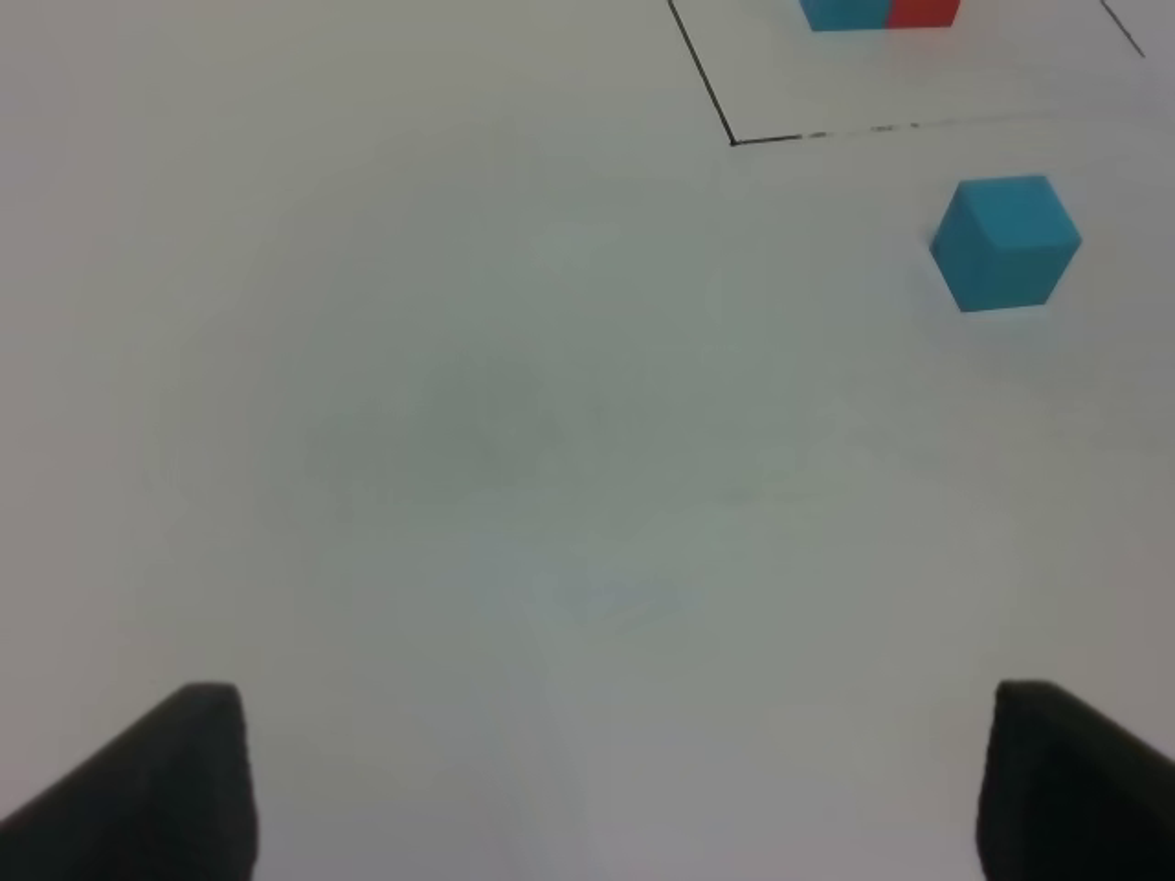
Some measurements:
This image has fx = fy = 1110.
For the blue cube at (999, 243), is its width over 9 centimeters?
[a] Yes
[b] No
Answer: b
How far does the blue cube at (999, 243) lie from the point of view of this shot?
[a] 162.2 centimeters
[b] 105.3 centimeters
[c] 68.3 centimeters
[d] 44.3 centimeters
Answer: d
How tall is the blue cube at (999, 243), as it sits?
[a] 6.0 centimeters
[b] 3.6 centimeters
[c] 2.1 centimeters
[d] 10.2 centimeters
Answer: b
